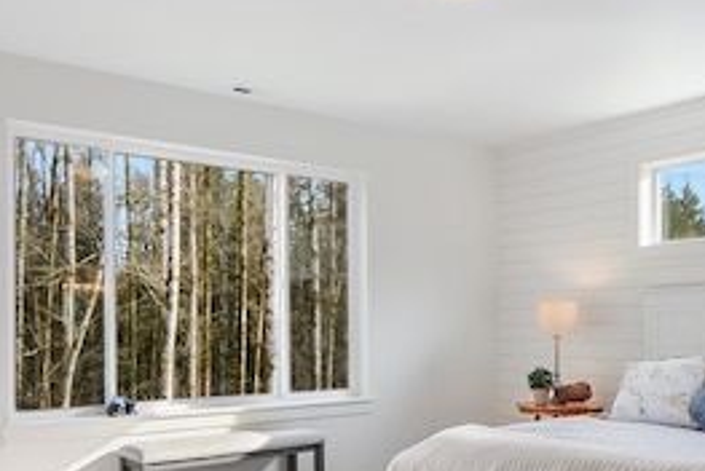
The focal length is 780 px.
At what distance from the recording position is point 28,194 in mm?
4256

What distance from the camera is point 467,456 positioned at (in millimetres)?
3326

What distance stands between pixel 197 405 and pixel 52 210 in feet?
4.55

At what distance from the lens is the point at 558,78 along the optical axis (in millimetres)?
4477

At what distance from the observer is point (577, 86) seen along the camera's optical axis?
4624mm

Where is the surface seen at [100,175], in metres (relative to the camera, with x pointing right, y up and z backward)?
(-1.40, 0.31, -4.51)

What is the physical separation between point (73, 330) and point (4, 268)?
1.68 ft

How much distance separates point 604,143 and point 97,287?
340cm

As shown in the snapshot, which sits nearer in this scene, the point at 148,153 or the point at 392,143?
the point at 148,153

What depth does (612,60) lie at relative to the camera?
4.16 metres

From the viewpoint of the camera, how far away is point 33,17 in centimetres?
370

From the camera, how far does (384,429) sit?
17.5 feet

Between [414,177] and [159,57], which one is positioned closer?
[159,57]

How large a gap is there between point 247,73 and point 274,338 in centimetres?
170

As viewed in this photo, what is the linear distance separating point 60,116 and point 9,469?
185 cm

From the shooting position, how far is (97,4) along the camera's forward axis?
3553 mm

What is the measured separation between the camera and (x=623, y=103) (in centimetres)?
493

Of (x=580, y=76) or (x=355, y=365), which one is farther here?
(x=355, y=365)

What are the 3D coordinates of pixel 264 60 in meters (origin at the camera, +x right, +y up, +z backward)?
(-0.45, 0.89, -4.23)

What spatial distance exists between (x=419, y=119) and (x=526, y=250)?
4.34 feet

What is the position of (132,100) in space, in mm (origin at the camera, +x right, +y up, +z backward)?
(-1222, 732, -4551)
